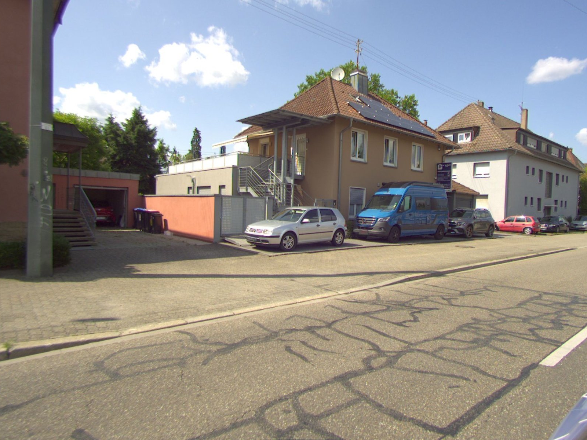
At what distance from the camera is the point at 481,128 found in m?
32.9

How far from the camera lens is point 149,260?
9694mm

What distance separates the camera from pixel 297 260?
1044cm

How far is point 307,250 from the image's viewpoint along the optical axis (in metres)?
12.1

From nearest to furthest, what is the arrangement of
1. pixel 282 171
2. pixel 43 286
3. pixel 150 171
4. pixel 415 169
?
1. pixel 43 286
2. pixel 282 171
3. pixel 415 169
4. pixel 150 171

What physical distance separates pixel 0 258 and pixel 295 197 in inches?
554

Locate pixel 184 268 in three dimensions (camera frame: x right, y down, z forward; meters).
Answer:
(-2.55, 1.10, 8.58)

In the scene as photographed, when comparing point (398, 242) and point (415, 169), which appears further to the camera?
point (415, 169)

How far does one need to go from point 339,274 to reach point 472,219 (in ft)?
47.8

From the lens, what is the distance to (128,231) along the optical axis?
58.1 feet

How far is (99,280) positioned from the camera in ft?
23.1

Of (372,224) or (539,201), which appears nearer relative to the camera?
(372,224)

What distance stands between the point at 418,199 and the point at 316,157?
5359 millimetres

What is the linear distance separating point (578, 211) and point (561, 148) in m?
8.41

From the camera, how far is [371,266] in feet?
31.4

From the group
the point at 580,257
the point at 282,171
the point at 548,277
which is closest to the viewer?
the point at 548,277

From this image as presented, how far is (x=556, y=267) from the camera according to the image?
10.6 m

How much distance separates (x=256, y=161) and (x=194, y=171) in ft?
13.8

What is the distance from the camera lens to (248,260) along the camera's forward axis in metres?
10.2

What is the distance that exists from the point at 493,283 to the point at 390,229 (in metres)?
7.48

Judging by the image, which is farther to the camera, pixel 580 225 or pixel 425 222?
pixel 580 225

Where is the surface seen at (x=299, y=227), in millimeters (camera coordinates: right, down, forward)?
(189, 233, 12131)

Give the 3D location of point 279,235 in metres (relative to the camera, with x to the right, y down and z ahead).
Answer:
(-0.46, 0.47, 11.62)
